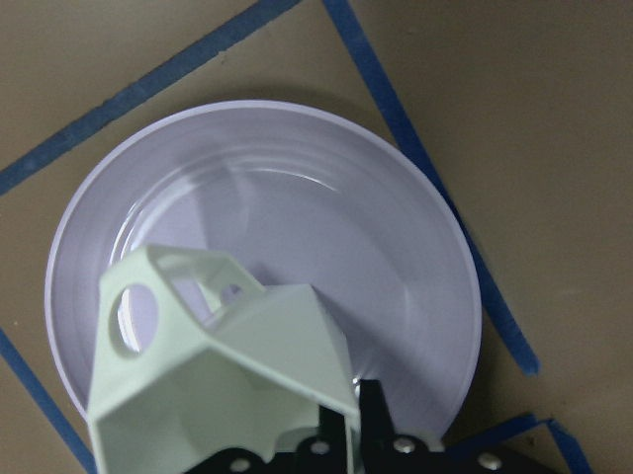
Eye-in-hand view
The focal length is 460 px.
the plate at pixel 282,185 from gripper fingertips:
4 inches.
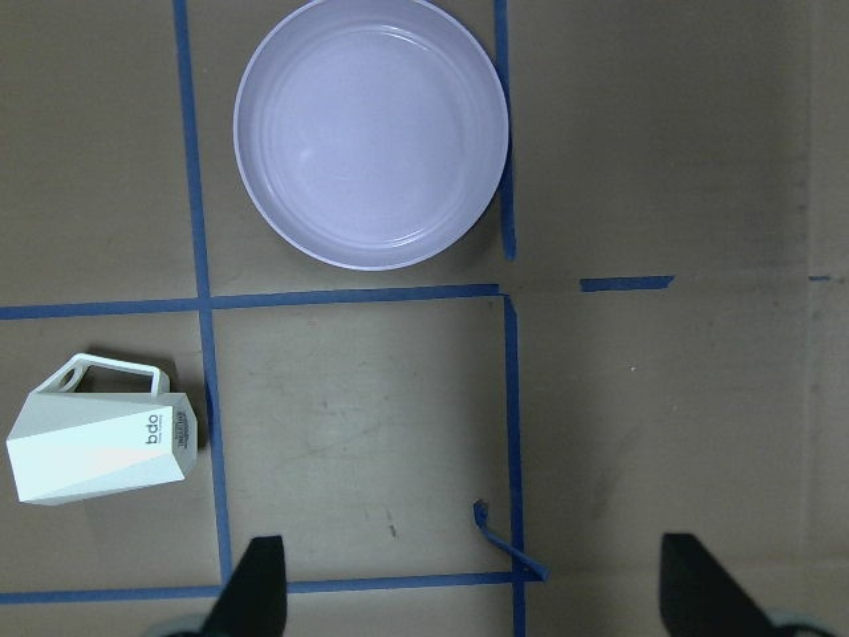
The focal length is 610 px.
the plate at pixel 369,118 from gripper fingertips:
15 inches.
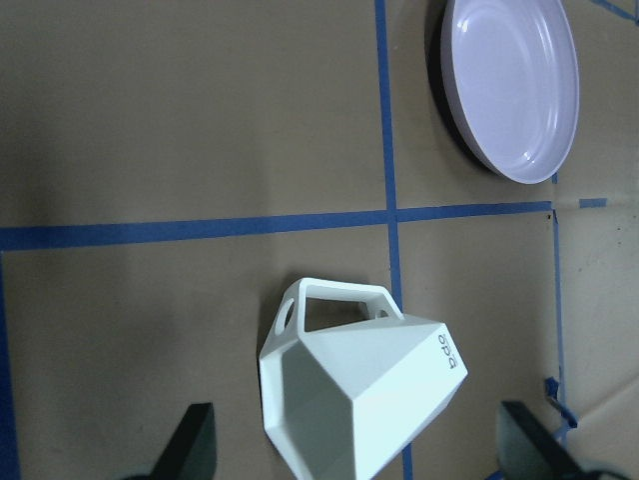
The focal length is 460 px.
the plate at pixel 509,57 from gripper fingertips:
15 inches.
